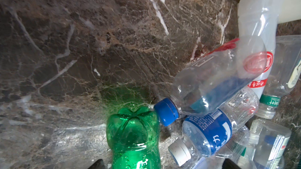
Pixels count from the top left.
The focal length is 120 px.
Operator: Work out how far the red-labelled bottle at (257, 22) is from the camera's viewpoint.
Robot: It's roughly 18.2 cm from the lens.
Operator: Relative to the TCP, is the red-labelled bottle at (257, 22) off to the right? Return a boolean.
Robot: True
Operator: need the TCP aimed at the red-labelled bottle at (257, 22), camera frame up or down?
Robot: Up, in the image.
